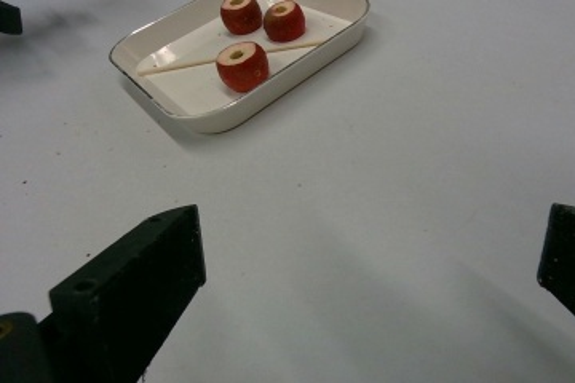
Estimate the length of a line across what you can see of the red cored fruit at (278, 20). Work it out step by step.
Physical span ≈ 2.7 cm
Edge pixels: (264, 20), (304, 20)
Span in the image = 304 - 264 = 40 px
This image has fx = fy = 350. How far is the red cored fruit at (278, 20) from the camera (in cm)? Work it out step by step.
Depth = focal length · physical span / span in the image = 350 · 2.7 / 40 = 23.6 cm
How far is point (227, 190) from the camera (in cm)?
17.0
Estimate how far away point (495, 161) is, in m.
0.15
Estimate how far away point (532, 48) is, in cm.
19.7
